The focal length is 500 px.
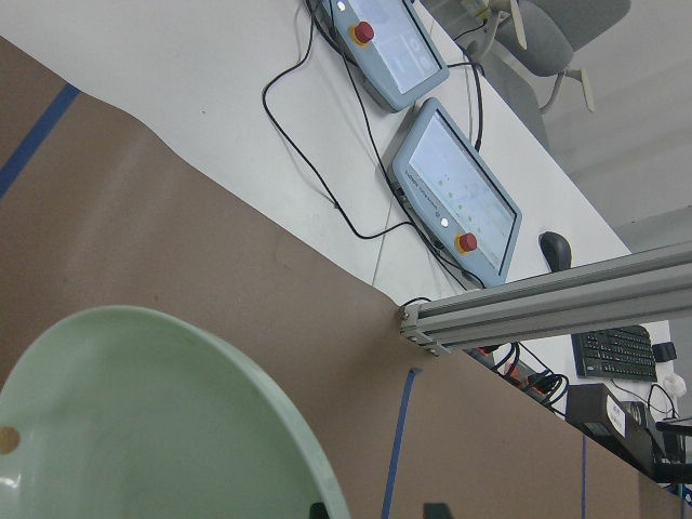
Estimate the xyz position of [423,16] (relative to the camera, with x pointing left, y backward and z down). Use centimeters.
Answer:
(-14.6, -94.9, -46.4)

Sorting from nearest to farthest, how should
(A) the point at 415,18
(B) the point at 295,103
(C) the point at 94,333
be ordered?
(C) the point at 94,333 < (B) the point at 295,103 < (A) the point at 415,18

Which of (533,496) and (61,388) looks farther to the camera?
(533,496)

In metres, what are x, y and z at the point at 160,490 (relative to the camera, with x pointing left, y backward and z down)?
(0.083, -0.225, 0.103)

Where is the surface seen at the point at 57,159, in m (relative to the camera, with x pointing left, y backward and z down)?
(0.200, -0.348, -0.071)

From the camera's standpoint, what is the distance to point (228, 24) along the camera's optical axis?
2.065 feet

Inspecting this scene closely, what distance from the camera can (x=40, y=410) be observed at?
0.231m

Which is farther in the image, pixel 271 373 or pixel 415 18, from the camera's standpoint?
pixel 415 18

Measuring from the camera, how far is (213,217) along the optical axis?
16.61 inches

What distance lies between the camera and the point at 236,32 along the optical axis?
634 millimetres

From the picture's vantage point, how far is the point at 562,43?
192.6 centimetres

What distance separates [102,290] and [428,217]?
1.694 ft

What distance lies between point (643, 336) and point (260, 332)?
1.235 metres

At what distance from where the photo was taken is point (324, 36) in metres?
0.748

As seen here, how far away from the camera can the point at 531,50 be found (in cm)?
190.7

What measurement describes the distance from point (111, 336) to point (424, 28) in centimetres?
84.2

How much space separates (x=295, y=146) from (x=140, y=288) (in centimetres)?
34.6

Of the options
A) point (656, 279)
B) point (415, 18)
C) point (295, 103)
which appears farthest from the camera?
point (415, 18)

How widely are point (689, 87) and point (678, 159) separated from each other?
0.332 metres

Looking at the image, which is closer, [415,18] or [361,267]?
[361,267]

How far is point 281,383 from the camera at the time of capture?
42.9cm

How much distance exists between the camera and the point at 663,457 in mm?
1180

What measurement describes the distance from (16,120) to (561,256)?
3.239 feet
